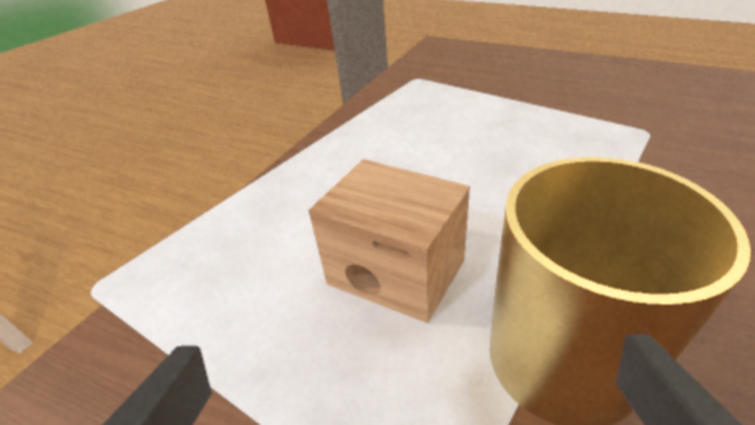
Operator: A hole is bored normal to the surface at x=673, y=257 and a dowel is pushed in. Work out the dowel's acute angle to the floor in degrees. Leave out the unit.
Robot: 1
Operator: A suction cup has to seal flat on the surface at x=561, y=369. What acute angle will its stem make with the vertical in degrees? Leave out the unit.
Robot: 88
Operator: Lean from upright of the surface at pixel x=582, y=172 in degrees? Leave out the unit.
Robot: 1
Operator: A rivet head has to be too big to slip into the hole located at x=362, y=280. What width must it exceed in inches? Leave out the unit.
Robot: 1
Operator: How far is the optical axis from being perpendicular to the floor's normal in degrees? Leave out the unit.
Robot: 38
